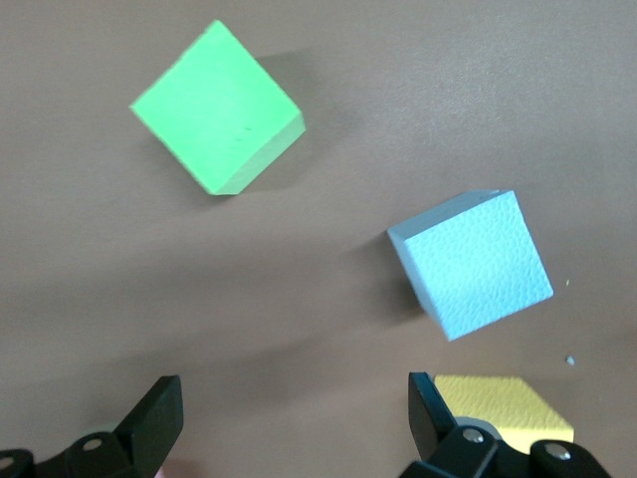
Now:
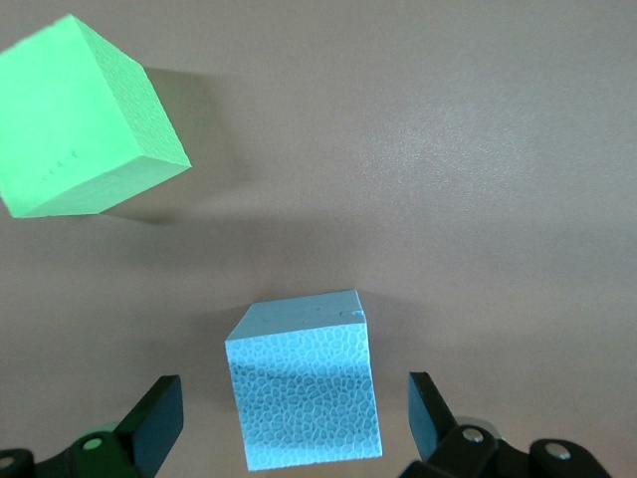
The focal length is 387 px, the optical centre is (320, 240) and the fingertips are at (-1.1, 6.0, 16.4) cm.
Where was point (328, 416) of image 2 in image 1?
[503, 275]
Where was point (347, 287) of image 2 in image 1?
[462, 191]
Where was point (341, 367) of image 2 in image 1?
[503, 232]
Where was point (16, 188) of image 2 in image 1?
[209, 169]
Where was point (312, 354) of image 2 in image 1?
[476, 228]
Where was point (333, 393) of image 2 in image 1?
[502, 255]
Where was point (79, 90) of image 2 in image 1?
[238, 77]
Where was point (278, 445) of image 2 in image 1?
[468, 311]
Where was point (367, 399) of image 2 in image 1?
[530, 251]
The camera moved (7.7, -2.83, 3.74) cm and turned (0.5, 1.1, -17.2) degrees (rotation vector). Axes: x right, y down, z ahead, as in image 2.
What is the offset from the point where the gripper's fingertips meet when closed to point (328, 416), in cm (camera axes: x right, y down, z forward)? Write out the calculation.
In image 1: (503, 275)
Lens distortion: small
With the camera's turn undone = (503, 275) rotated by (-0.5, -1.1, 17.2) degrees = (476, 329)
Disparity in x = 476 − 328 = 148 px
Pixels from centre = 476 − 320 = 156 px
Depth = (focal length × move right − pixels from centre × move ahead) ÷ disparity = (387 × 7.7 − 156 × 3.74) ÷ 148 = (2979.9 − 583.44) ÷ 148 = 2396.46 ÷ 148 = 16.2 cm
Right of the camera = (x − centre x) × depth ÷ focal length = (328 − 320) × 16.2 ÷ 387 = 0.3 cm
Down from the camera = (y − centre y) × depth ÷ focal length = (416 − 240) × 16.2 ÷ 387 = 7.4 cm
From the fingertips = (right, down, depth) − fingertips = (0.3, 7.4, 16.2) − (-1.1, 6.0, 16.4) = (1.4, 1.4, -0.2) cm
Between the fingers? maybe
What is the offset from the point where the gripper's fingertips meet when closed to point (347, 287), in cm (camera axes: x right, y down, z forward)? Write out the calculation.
In image 1: (462, 191)
Lens distortion: small
With the camera's turn undone = (462, 191) rotated by (-0.5, -1.1, 17.2) degrees = (461, 237)
Disparity in x = 461 − 347 = 114 px
Pixels from centre = 461 − 320 = 141 px
Depth = (focal length × move right − pixels from centre × move ahead) ÷ disparity = (387 × 7.7 − 141 × 3.74) ÷ 114 = (2979.9 − 527.34) ÷ 114 = 2452.56 ÷ 114 = 21.5 cm
Right of the camera = (x − centre x) × depth ÷ focal length = (347 − 320) × 21.5 ÷ 387 = 1.5 cm
Down from the camera = (y − centre y) × depth ÷ focal length = (287 − 240) × 21.5 ÷ 387 = 2.6 cm
From the fingertips = (right, down, depth) − fingertips = (1.5, 2.6, 21.5) − (-1.1, 6.0, 16.4) = (2.6, -3.4, 5.1) cm
Between the fingers? no
